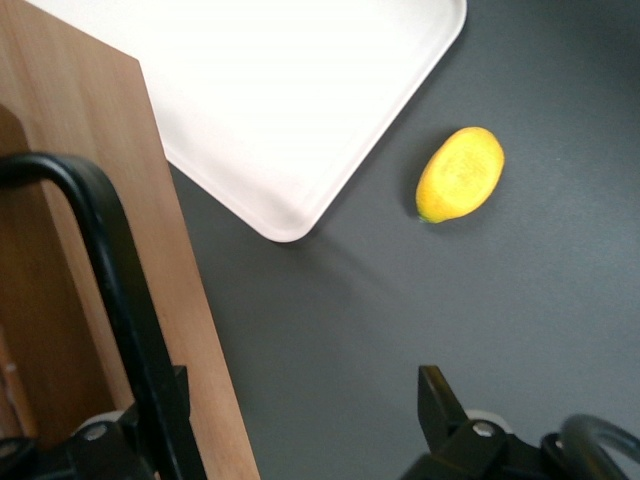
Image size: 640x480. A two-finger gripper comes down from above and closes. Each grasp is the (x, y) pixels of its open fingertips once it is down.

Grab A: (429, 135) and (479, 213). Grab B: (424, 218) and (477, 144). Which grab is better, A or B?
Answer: A

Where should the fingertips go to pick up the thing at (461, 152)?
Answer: [[417, 153], [491, 200]]

